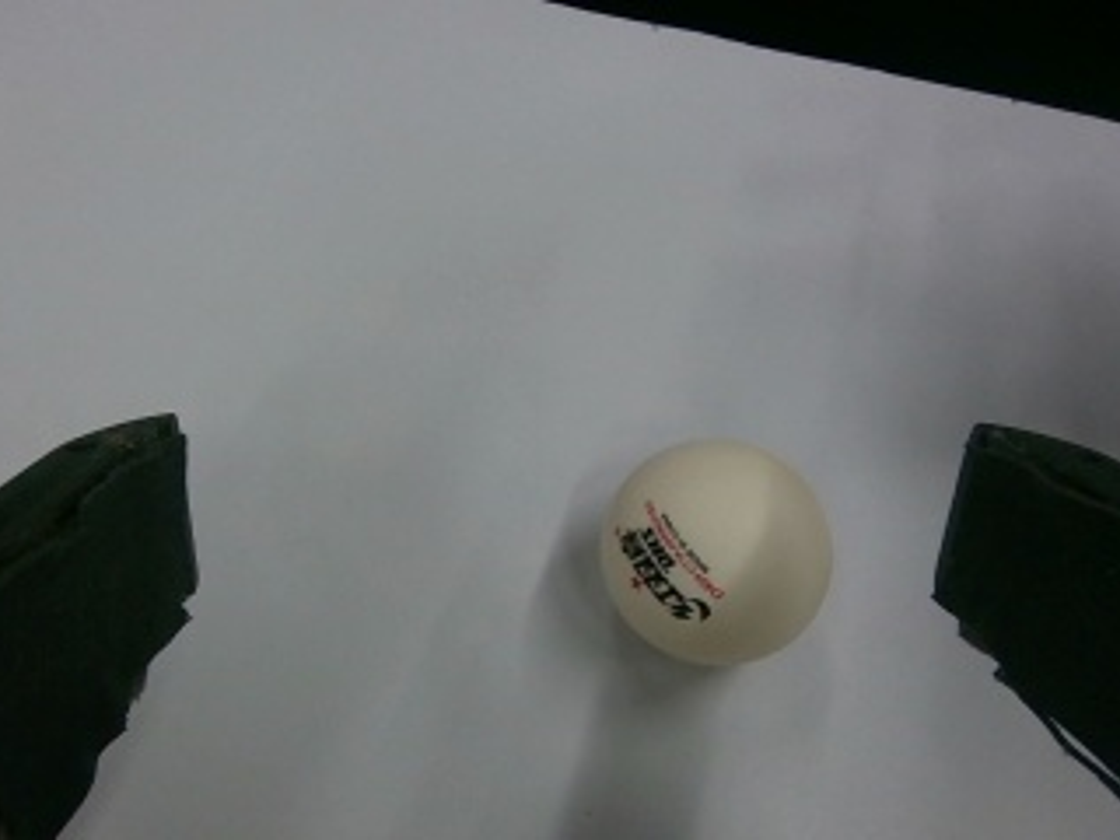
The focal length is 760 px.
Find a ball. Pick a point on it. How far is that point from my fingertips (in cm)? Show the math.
Where the fingertips would meet: at (562, 464), depth ≈ 11.2 cm
Ball: at (719, 547), depth ≈ 11.7 cm
Forward = object depth − fingertip depth = 11.7 − 11.2 = 0.5 cm
Right of the fingertips ≈ 2.5 cm
Down from the fingertips ≈ 1.3 cm
Total distance = √(forward² + right² + down²) = √(0.5² + 2.5² + 1.3²) = 2.9 cm
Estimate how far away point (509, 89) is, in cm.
25.3
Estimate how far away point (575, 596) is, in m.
0.152
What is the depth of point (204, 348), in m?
0.184
